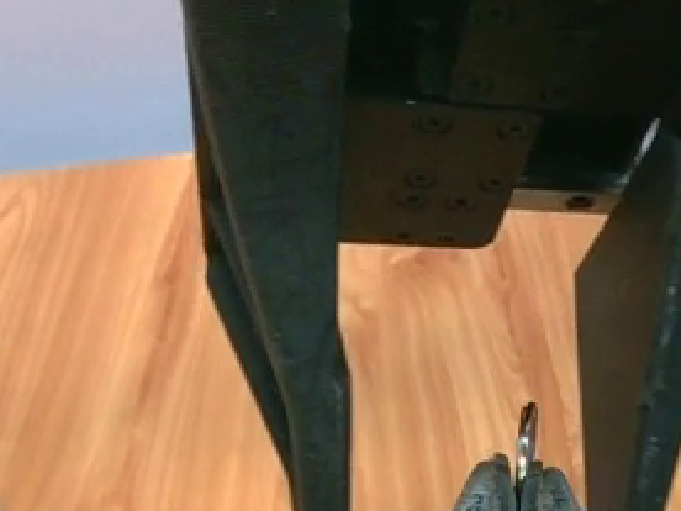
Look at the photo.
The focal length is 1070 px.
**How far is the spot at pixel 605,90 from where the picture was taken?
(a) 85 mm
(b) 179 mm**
(b) 179 mm

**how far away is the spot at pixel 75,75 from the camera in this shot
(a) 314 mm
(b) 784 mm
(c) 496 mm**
(b) 784 mm

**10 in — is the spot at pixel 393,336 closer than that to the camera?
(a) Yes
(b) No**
(b) No

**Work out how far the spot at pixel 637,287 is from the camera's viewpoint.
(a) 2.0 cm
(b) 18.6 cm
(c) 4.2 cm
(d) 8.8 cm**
(b) 18.6 cm

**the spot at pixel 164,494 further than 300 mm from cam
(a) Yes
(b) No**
(a) Yes

